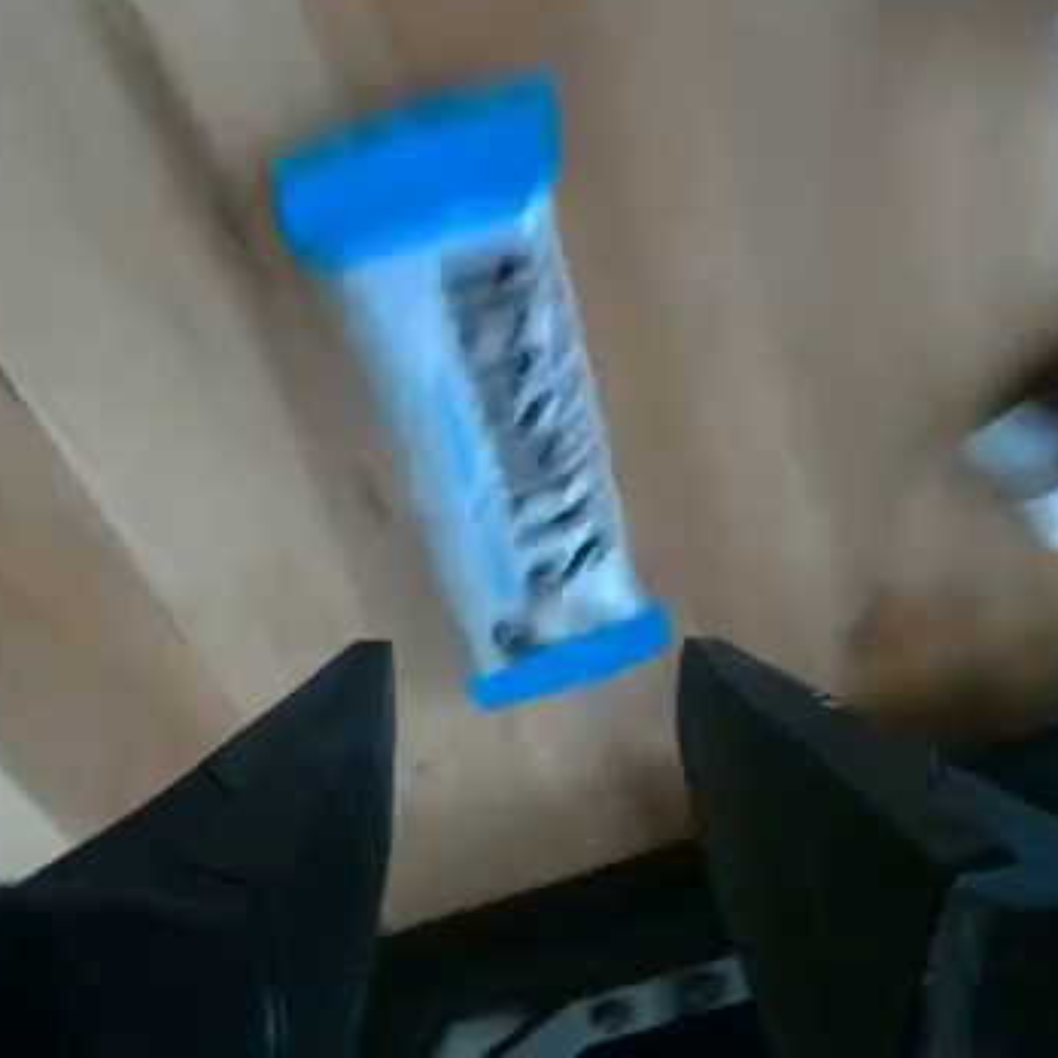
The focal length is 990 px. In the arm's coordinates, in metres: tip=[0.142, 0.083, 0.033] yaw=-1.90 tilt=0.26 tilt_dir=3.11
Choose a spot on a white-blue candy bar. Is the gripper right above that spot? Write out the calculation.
White-blue candy bar: pixel (487, 463)
Where the gripper would land: (513, 484)
Gap right in the picture: about -0.004 m
Gap up in the picture: about 0.004 m
Picture right, in the arm's axes = (cos(yaw), sin(yaw)) = (cos(-1.90), sin(-1.90)) = (-0.323, -0.946)
Picture up, in the arm's axes = (-sin(yaw), cos(yaw)) = (0.946, -0.323)
Move = gap right * picture right + gap up * picture up = -0.004 * (-0.323, -0.946) + 0.004 * (0.946, -0.323) = (0.005, 0.002) m
Target = tip + move = (0.142, 0.083) + (0.005, 0.002) = (0.147, 0.085) m
Distance to move = sqrt(0.005^2 + 0.002^2) = 0.005 m
Lined up (within 0.02 m)? 0.005 < 0.02, so yes
